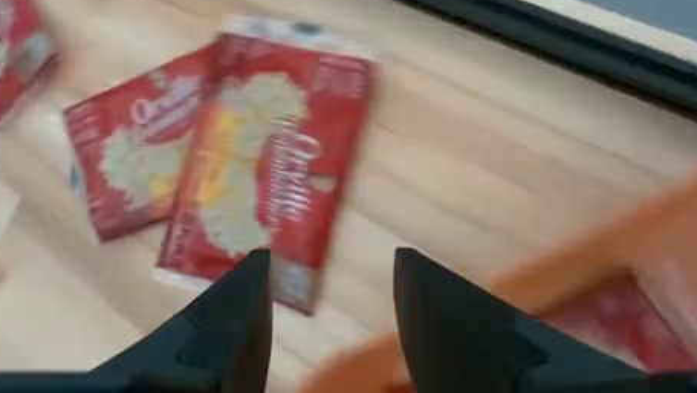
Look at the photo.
(1) Pixel (610,38) is how far from the camera (centimeters)? Leave out the unit.
Solution: 28.6
(2) Any idea how far pixel (306,237) is from pixel (35,78) (centimeters)? Leave out the unit.
Solution: 27.7
(3) Judging from the image, how far is pixel (610,38) from pixel (71,118) (centimeters)? Leave out the unit.
Solution: 35.7
(4) distance from camera to pixel (275,107) (centimeters)? Leave out the unit.
Solution: 31.4
